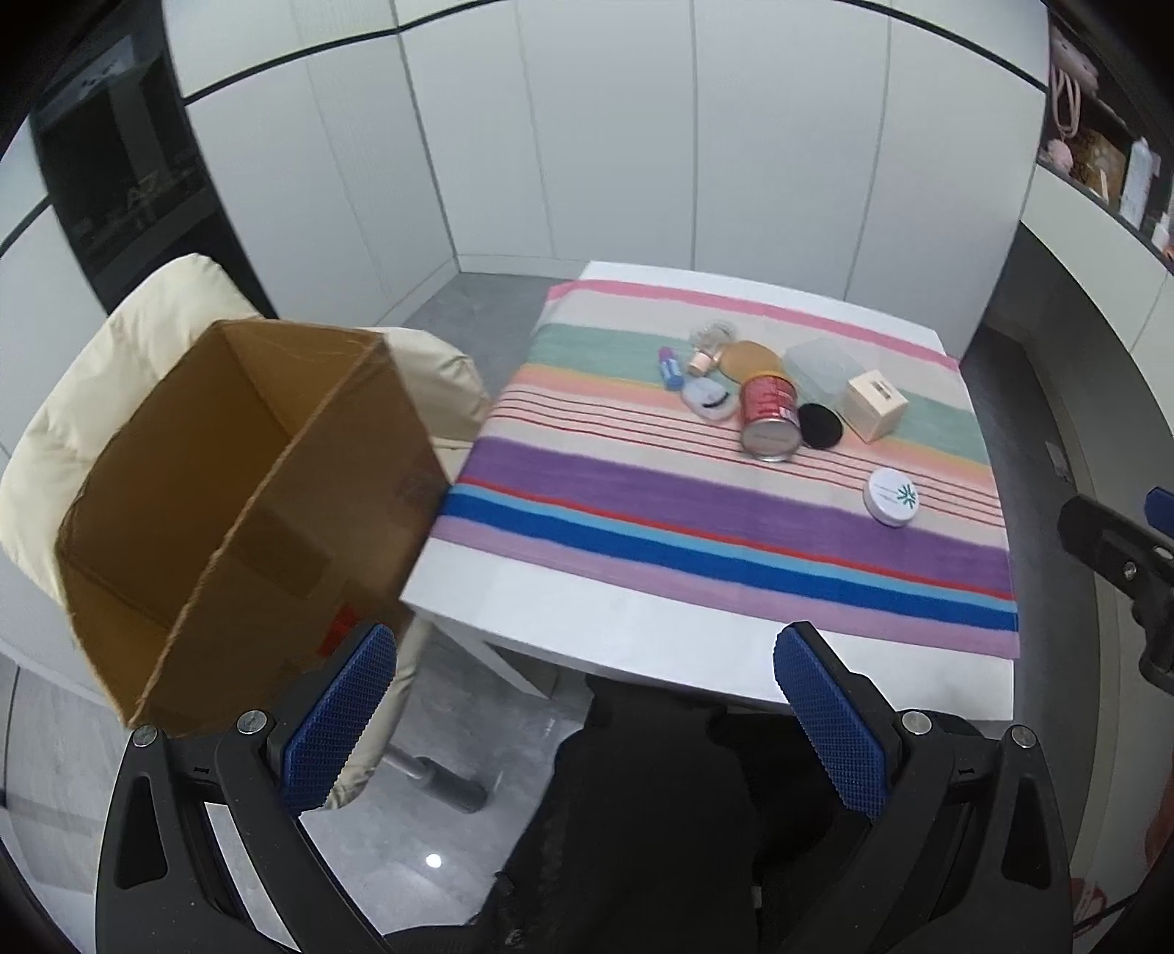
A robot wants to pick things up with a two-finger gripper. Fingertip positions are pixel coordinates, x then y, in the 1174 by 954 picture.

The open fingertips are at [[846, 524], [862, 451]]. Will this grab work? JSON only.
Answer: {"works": false, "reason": "slips"}

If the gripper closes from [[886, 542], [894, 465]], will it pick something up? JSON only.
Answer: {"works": true}

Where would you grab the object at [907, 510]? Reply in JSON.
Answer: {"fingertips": [[858, 473], [918, 528]]}

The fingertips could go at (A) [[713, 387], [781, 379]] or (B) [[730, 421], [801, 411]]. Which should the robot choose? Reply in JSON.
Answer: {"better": "B", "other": "slips"}

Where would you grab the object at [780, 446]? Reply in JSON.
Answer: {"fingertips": [[728, 413], [803, 424]]}

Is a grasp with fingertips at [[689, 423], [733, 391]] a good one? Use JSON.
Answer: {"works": true}

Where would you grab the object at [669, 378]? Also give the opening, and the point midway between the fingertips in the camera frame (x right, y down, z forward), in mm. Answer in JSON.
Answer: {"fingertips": [[663, 407], [728, 380]], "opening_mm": 80, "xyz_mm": [112, -100, 426]}

